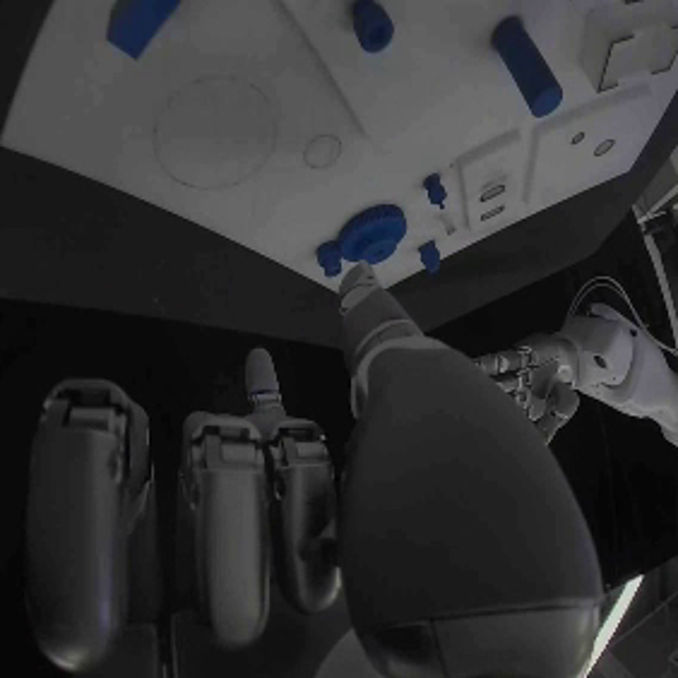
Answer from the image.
Operator: From where this photo was taken, how far away is the surface at x=585, y=347?
[A] 675 mm
[B] 396 mm
Robot: B
Operator: How far away from the viewer does the surface at x=590, y=183 sit?
[A] 159 mm
[B] 561 mm
[C] 1055 mm
[D] 299 mm
Robot: D
Operator: Could you estimate how far the surface at x=575, y=239 is from the camera?
[A] 483 mm
[B] 850 mm
[C] 275 mm
[D] 156 mm
Robot: A
